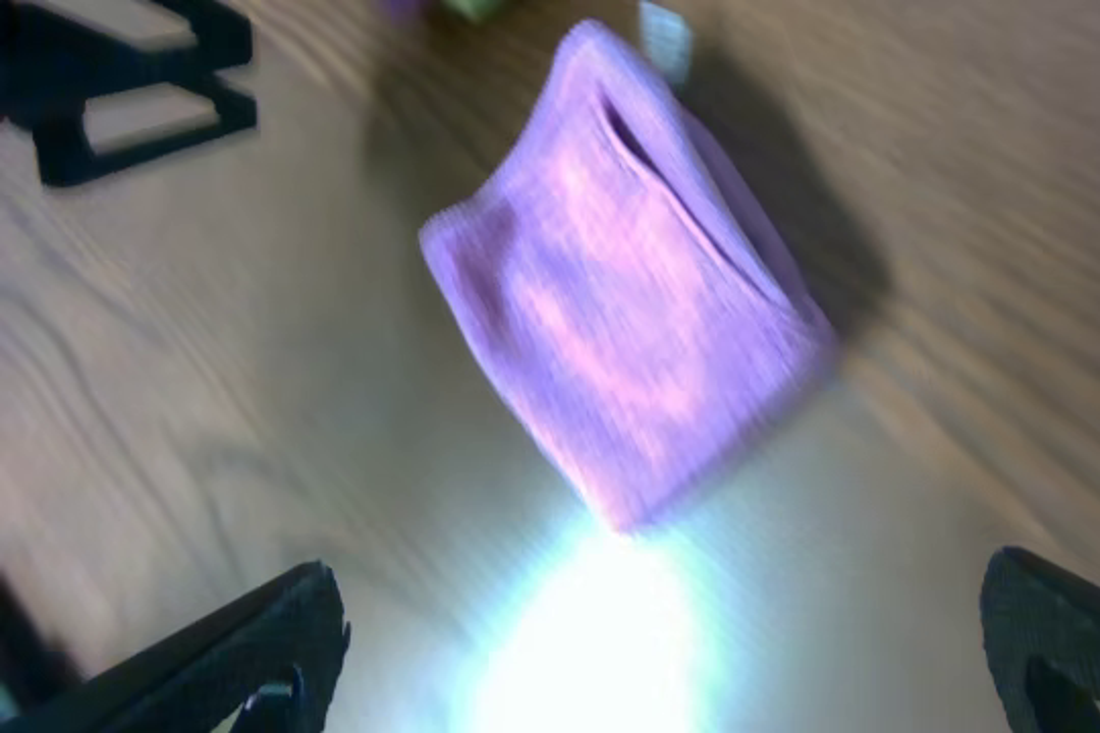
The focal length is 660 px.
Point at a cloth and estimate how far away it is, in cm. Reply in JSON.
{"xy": [648, 334], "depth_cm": 22.8}
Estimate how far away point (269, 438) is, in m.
0.353
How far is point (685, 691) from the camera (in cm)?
26.2
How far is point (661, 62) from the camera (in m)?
0.291
